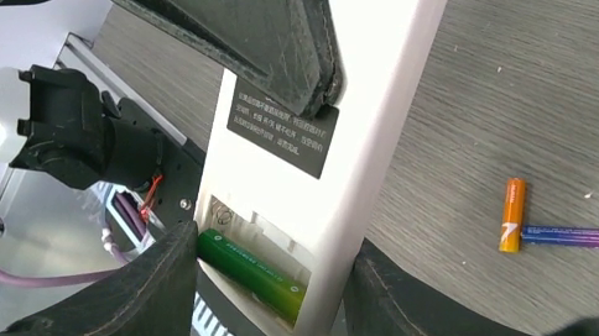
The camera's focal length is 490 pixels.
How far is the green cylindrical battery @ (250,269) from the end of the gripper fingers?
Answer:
roughly 0.9 in
